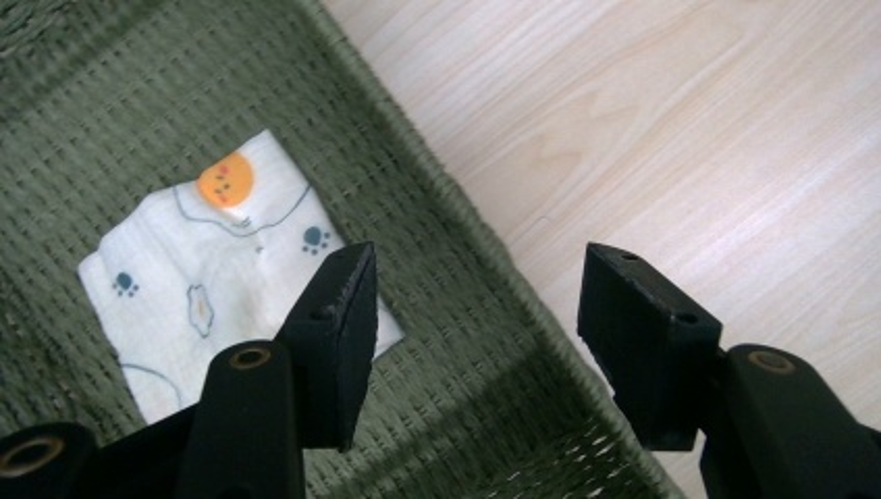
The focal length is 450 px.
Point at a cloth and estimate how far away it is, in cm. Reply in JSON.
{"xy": [196, 273], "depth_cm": 24.8}
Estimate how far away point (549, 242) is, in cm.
26.3
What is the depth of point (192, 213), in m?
0.250
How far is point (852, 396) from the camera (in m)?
0.256
